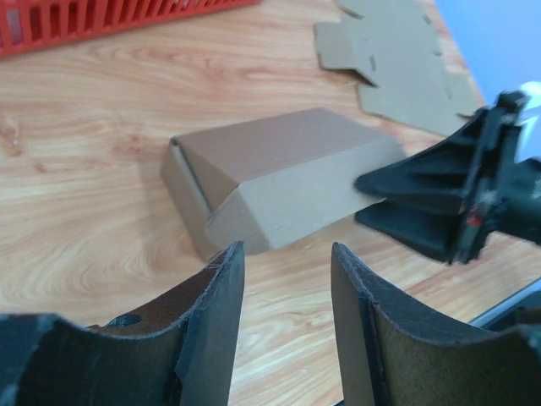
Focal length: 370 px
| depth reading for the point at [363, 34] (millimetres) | 580 |
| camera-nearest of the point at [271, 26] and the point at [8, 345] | point at [8, 345] |
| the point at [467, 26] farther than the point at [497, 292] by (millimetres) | 281 |
